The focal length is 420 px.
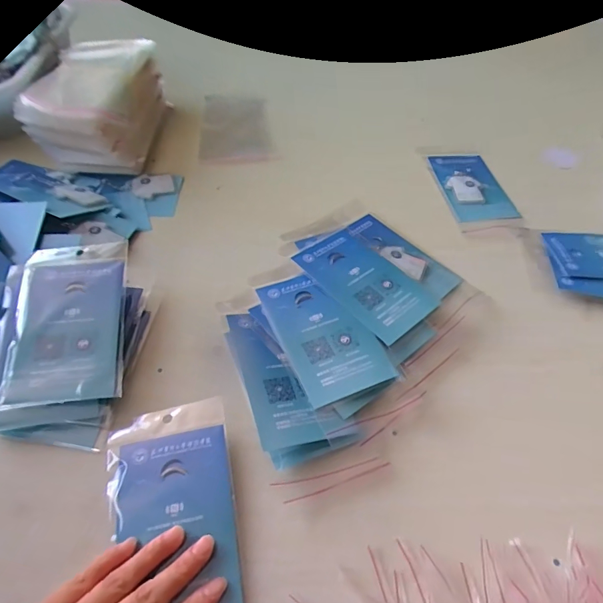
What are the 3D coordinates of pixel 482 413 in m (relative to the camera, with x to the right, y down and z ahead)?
(0.156, 0.096, 0.361)

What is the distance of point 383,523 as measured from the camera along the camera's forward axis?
0.30 metres

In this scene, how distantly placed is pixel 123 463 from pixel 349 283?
250 millimetres

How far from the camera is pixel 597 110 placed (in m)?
1.06

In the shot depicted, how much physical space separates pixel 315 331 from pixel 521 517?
212 millimetres

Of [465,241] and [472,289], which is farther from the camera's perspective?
[465,241]

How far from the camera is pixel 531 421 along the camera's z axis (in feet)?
1.19

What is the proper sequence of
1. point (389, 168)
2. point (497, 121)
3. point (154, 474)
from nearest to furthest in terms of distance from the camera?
point (154, 474), point (389, 168), point (497, 121)

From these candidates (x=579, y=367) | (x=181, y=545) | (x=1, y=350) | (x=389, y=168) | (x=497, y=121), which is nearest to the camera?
(x=181, y=545)

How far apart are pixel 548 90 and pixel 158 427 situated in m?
1.24

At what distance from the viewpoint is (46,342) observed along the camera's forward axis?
0.35m

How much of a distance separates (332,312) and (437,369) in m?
0.11

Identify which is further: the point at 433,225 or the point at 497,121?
the point at 497,121

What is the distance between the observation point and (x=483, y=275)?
0.46 meters

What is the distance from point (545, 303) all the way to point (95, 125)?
1.816 ft

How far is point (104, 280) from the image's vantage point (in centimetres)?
39.2

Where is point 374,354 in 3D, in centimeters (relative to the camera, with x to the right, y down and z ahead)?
(6.4, 4.7, 36.9)

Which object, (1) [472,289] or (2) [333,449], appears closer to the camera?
(2) [333,449]

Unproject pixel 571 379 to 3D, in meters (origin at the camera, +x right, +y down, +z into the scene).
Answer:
(0.250, 0.072, 0.389)

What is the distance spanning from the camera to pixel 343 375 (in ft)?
1.16

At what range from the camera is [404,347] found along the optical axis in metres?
0.38

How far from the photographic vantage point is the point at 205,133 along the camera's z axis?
629mm

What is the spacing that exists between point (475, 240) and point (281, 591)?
40.6 centimetres
